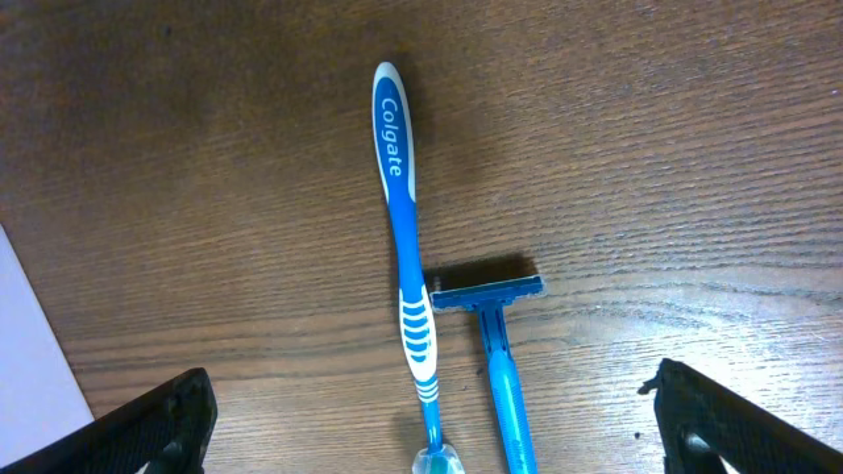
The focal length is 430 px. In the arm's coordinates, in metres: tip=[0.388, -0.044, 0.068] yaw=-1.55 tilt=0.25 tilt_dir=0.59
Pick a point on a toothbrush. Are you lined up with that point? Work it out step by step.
Toothbrush: at (419, 321)
Where the gripper would land: (442, 291)
Error right in the image ≈ -0.008 m
Error up in the image ≈ -0.012 m
Image right, in the arm's axes = (cos(yaw), sin(yaw)) = (cos(-1.55), sin(-1.55)) = (0.021, -1.000)
Image up, in the arm's axes = (-sin(yaw), cos(yaw)) = (1.000, 0.021)
Move = error right × image right + error up × image up = -0.008 × (0.021, -1.000) + (-0.012) × (1.000, 0.021) = (-0.012, 0.008) m
Target = tip + move = (0.388, -0.044) + (-0.012, 0.008) = (0.376, -0.036) m
Distance to move = √((-0.012)² + 0.008²) = 0.014 m
Lined up (within 0.02 m)? 0.014 < 0.02, so yes
